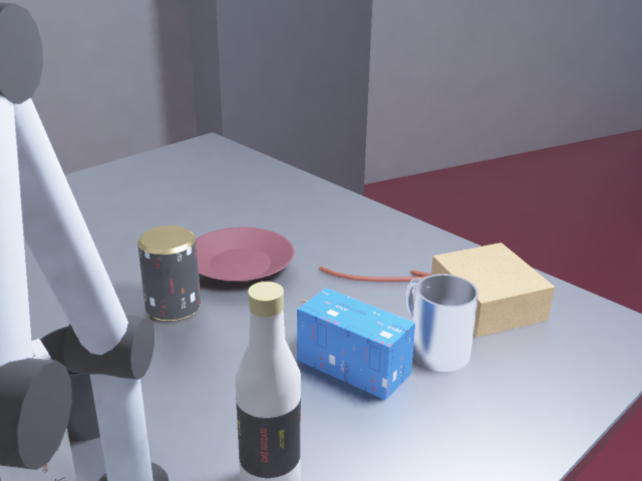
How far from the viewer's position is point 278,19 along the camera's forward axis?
241.7 centimetres

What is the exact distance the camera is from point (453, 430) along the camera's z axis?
828 mm

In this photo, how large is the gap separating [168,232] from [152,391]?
0.711 ft

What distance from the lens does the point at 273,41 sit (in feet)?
7.988

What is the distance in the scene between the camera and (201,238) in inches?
45.94

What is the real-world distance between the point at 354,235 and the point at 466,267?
24.8 cm

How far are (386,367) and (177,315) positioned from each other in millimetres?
309

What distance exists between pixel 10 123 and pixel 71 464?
0.405m

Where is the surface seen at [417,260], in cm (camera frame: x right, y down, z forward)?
(15.1, 3.1, 116.2)

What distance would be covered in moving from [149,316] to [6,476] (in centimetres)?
37.2

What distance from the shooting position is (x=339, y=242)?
121.0 centimetres

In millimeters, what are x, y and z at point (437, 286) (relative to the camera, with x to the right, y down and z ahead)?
(148, 58, 944)

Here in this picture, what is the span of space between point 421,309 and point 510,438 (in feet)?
0.591

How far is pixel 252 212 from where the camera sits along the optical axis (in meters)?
1.297

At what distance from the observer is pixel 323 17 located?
255.5 cm

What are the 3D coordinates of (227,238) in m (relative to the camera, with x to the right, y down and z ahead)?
(-0.147, -0.002, 1.185)

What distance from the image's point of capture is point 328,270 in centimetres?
111.8

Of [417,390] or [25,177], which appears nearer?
[25,177]

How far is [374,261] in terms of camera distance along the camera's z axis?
1.157 meters
